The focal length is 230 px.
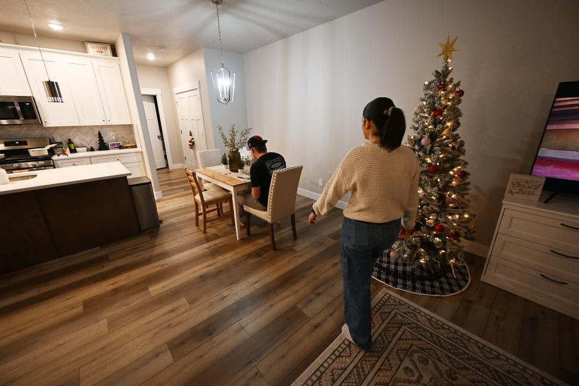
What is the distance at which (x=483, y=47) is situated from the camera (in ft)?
7.00

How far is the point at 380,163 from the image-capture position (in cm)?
110

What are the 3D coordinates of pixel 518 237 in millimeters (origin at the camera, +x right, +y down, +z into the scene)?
(1814, 351, 1830)

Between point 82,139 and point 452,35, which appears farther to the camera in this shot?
point 82,139

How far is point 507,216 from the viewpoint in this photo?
1850 millimetres

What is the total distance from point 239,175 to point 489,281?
2859 mm

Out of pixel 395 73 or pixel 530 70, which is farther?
pixel 395 73

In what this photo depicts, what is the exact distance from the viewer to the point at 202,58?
14.6 feet

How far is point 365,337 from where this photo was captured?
1.48 metres

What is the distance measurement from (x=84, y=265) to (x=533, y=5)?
4.81 metres

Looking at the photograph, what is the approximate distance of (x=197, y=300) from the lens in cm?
199

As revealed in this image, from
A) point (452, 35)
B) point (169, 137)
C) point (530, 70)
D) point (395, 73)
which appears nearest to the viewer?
point (530, 70)

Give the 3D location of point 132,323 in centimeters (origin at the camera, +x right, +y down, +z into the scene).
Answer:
(-121, 101, 178)

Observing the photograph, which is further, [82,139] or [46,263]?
[82,139]

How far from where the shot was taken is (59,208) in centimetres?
254

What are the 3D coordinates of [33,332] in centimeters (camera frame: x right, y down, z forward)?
(-191, 104, 173)

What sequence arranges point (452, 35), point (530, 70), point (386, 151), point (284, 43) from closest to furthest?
point (386, 151) → point (530, 70) → point (452, 35) → point (284, 43)

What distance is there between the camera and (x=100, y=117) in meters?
4.15

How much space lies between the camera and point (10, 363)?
4.94ft

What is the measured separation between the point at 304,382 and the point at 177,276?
155 cm

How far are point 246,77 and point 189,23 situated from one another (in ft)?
5.78

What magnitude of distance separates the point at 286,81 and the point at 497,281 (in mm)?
3991

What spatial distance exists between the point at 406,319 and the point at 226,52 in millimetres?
5202
